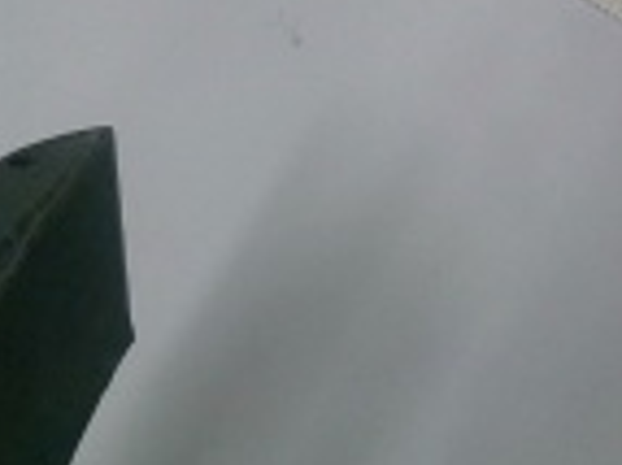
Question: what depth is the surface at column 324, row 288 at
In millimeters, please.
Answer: 145 millimeters

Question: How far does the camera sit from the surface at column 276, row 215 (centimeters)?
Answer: 14.7 centimeters

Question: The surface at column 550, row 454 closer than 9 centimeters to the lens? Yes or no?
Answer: No

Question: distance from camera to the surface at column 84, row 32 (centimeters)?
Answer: 15.1 centimeters

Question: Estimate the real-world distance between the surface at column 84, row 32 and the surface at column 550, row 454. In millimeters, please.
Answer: 97 millimeters

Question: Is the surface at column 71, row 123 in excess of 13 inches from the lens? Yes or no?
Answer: No

